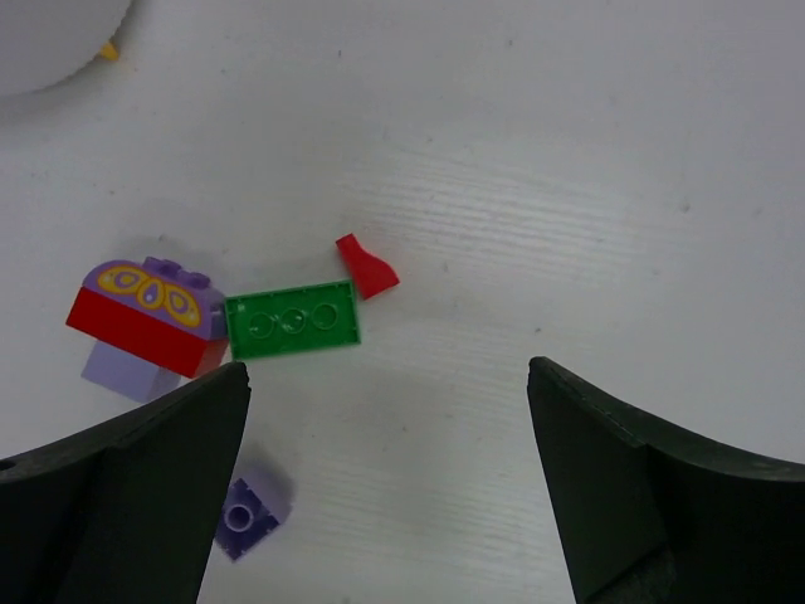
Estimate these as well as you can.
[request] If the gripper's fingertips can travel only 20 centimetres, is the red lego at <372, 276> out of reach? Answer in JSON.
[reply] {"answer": false}
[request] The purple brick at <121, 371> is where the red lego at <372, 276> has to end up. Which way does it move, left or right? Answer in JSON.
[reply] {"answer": "left"}
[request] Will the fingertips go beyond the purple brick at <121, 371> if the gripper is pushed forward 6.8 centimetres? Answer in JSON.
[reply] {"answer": true}
